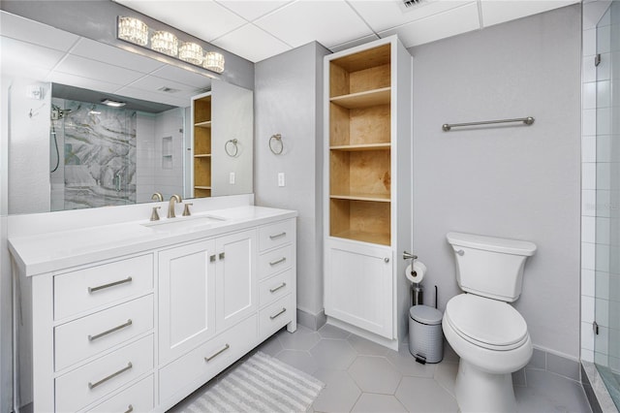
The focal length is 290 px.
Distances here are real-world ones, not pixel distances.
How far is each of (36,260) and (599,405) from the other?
8.39 feet

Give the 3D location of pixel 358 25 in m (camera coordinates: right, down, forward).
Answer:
(0.33, -1.22, 1.96)

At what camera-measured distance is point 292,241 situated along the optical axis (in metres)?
2.23

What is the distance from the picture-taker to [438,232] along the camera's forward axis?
2.18m

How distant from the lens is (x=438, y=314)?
199cm

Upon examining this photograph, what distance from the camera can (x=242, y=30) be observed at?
199cm

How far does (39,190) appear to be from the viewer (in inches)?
57.2

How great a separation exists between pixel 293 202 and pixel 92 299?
1.47 m

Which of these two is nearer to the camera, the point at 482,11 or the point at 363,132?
the point at 482,11

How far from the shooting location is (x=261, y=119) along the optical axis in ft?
8.34

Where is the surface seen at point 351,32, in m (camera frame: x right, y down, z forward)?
(0.29, -1.23, 2.05)

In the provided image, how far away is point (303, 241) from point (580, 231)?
178 cm

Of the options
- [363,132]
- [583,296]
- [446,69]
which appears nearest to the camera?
[583,296]

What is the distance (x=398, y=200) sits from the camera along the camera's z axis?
2.02 metres

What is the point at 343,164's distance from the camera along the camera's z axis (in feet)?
8.21

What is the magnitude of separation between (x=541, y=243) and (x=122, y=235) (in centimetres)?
241

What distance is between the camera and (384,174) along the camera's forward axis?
7.91ft

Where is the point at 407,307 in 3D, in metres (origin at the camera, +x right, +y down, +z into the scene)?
(0.74, 0.77, 2.21)

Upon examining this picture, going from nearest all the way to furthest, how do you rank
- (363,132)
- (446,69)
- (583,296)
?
1. (583,296)
2. (446,69)
3. (363,132)

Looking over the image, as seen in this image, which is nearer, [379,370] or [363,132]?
[379,370]

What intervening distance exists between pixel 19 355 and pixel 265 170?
184cm

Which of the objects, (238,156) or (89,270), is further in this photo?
(238,156)

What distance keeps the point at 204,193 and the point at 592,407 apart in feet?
8.67
